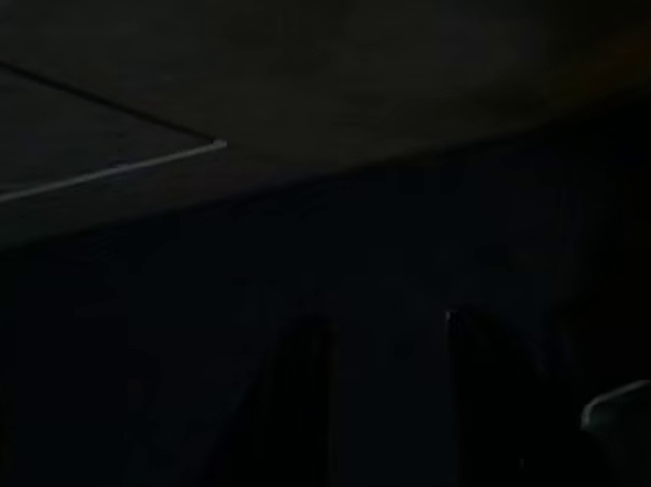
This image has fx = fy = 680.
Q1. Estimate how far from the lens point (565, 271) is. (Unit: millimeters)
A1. 570 mm.

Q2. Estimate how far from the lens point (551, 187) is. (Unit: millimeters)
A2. 576 mm.

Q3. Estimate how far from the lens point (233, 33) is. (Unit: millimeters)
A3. 195 mm.

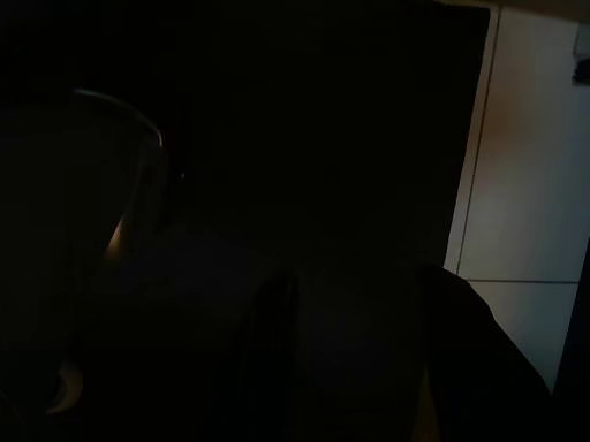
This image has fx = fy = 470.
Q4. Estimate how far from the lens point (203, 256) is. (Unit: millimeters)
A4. 576 mm.

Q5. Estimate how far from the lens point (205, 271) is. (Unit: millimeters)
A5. 581 mm.

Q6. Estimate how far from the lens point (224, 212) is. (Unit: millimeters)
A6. 570 mm.

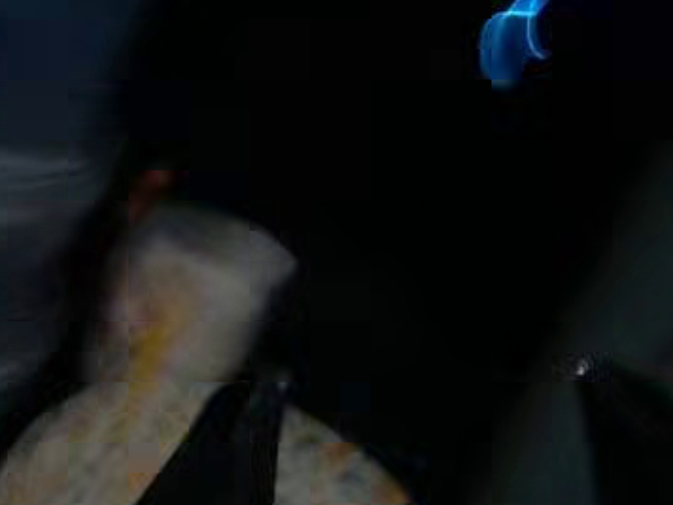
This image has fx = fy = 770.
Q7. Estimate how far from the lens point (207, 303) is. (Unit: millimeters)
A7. 356 mm.

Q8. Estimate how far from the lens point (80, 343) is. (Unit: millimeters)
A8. 377 mm.

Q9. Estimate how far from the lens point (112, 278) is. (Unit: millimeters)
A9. 363 mm.

